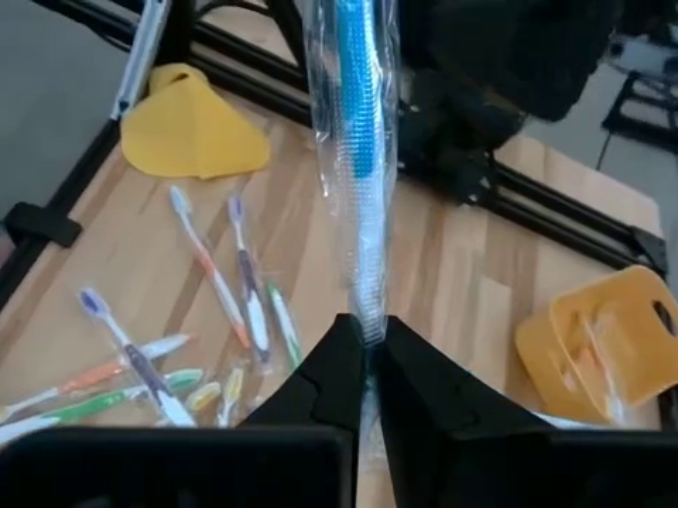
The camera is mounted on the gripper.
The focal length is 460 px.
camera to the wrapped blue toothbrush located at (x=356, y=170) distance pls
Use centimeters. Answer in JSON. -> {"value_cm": 9.4}
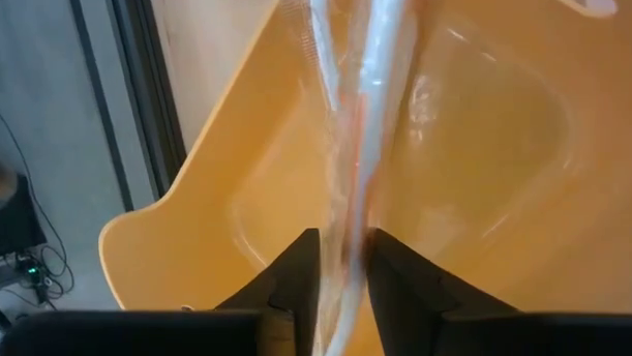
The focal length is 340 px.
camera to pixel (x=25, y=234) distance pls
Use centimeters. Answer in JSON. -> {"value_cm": 206.4}
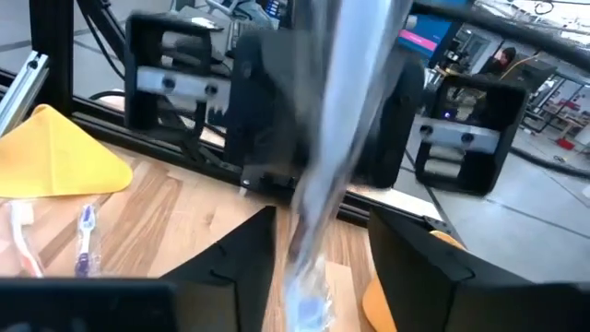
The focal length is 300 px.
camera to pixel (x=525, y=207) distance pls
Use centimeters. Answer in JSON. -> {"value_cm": 366.3}
